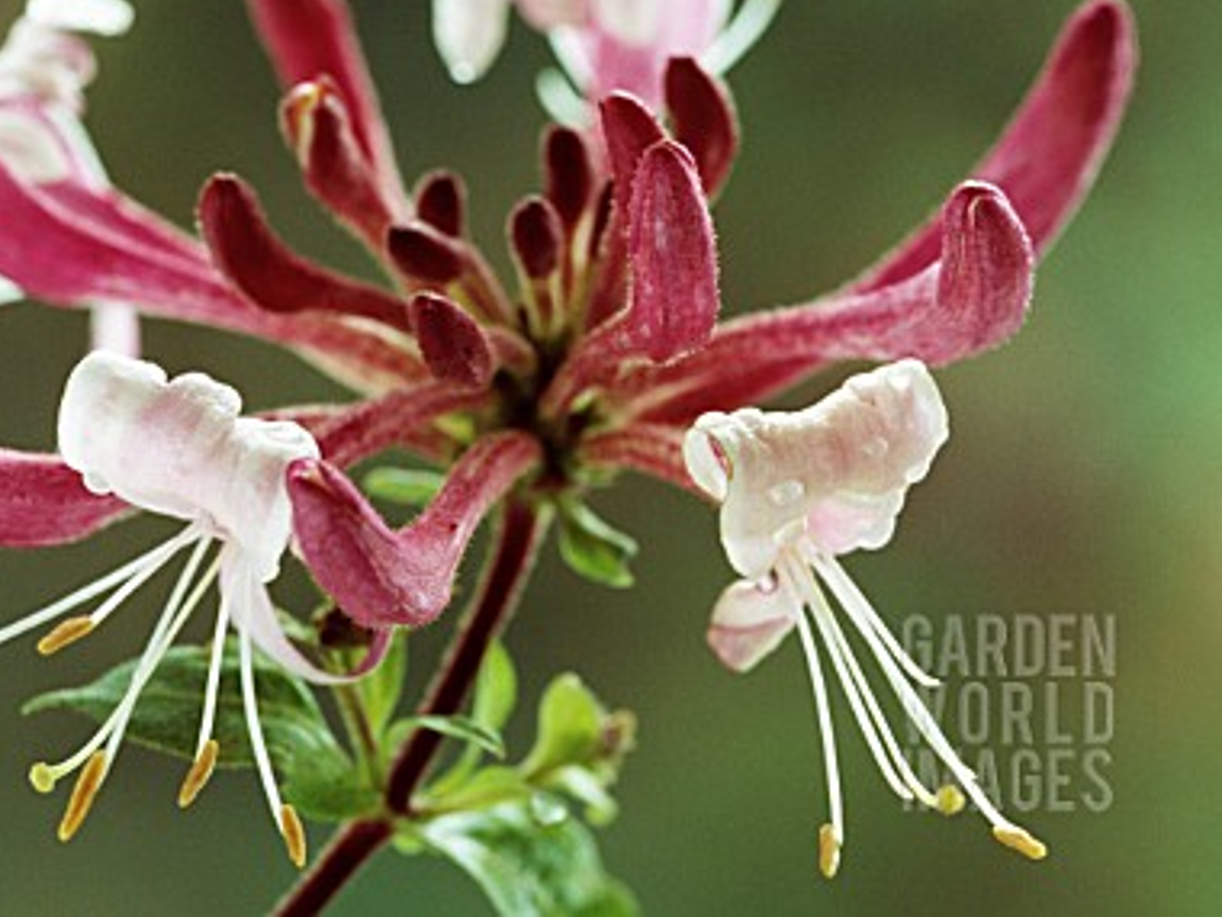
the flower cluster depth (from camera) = 202 mm
